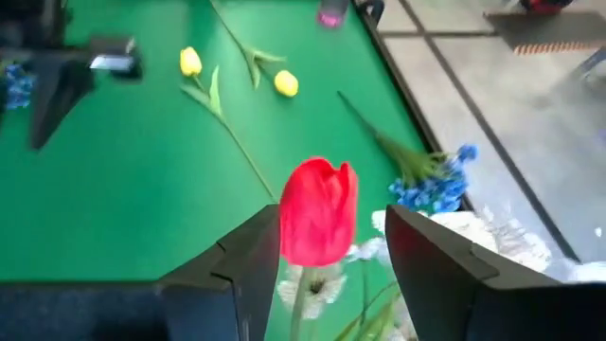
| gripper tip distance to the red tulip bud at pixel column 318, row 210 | 0.006 m |
